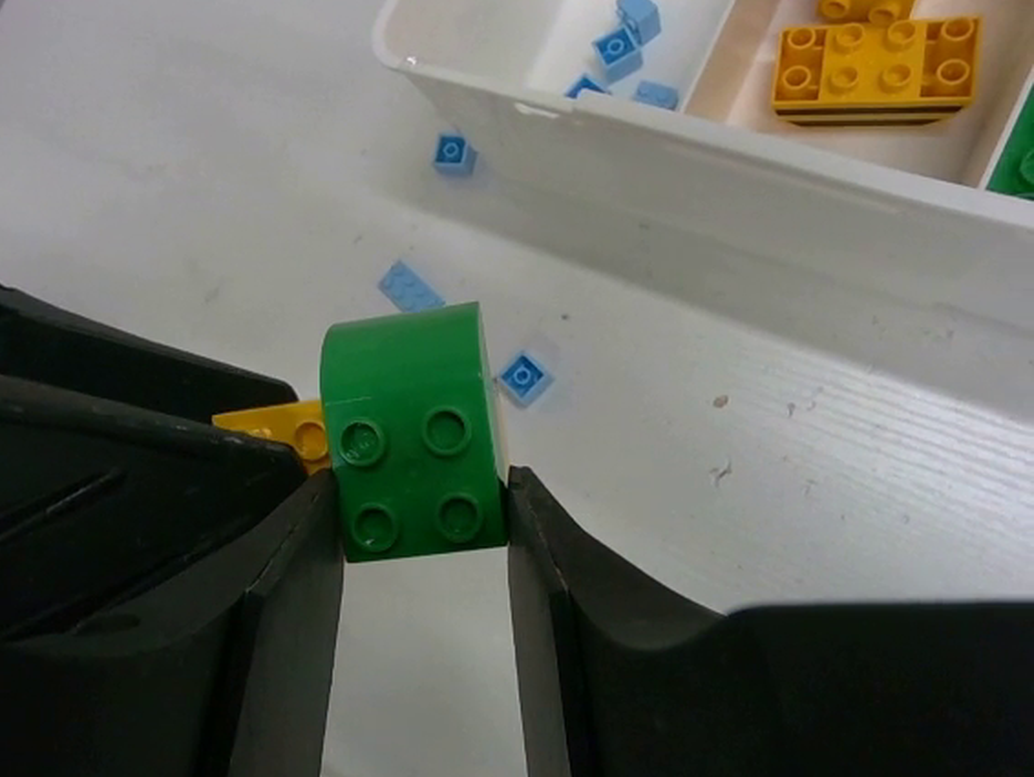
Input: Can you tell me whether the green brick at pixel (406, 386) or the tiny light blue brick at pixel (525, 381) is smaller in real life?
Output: The tiny light blue brick
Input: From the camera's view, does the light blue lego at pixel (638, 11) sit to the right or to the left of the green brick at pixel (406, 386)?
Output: Right
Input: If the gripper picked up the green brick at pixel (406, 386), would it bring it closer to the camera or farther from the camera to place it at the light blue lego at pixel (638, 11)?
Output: Farther
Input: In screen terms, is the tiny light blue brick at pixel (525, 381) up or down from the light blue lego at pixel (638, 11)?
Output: Down
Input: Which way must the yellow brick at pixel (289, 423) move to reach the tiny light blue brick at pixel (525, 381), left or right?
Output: Right
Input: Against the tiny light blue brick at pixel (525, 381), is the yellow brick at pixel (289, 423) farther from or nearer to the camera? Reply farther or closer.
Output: Closer
